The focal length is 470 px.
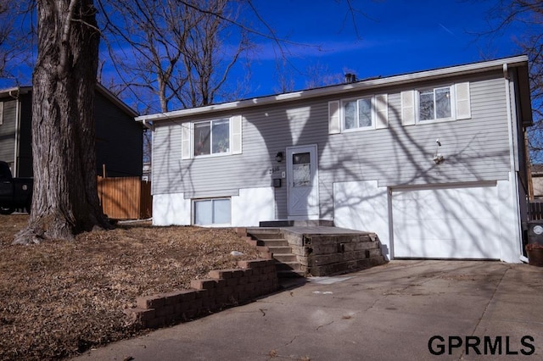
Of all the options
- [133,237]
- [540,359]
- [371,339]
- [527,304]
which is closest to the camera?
[540,359]

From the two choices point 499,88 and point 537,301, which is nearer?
point 537,301

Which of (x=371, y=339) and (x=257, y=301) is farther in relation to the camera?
(x=257, y=301)

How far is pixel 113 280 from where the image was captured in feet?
20.6

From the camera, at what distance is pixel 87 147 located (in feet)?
31.1

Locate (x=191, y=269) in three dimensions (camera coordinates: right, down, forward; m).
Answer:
(-1.19, 1.33, 7.02)

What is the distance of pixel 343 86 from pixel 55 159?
26.1 ft

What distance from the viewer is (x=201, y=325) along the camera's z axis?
5.41 meters

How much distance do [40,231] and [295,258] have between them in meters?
4.72

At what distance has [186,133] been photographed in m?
16.2

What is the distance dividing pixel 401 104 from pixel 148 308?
9.84 meters

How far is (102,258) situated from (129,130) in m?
20.2

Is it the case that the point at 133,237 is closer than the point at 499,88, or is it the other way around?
the point at 133,237

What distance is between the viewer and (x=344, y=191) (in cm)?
1362

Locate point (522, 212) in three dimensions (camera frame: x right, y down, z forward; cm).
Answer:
(669, 85, 1265)

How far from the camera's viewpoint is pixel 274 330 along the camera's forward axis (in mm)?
5102

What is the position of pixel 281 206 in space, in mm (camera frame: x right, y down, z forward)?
(296, 784, 14375)

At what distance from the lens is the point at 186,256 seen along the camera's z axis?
785 centimetres

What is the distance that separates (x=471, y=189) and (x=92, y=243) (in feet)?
30.1

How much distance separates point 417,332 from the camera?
190 inches

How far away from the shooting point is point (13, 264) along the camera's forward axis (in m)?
6.62

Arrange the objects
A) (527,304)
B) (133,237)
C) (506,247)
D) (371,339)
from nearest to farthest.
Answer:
1. (371,339)
2. (527,304)
3. (133,237)
4. (506,247)

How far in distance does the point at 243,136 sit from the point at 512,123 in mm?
7741
